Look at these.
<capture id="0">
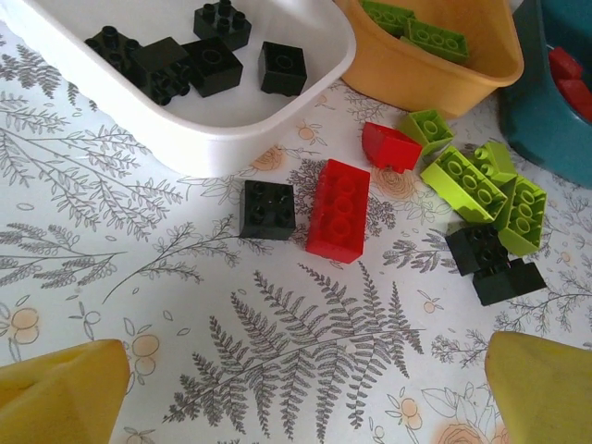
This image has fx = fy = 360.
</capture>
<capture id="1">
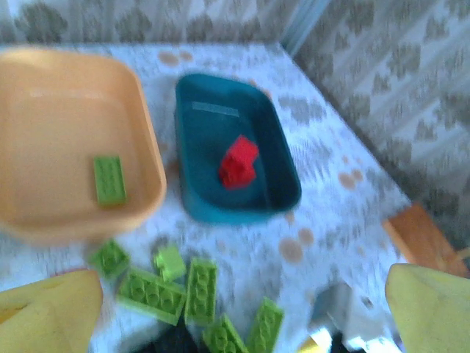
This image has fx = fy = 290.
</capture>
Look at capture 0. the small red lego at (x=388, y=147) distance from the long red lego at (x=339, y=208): 6.4 cm.
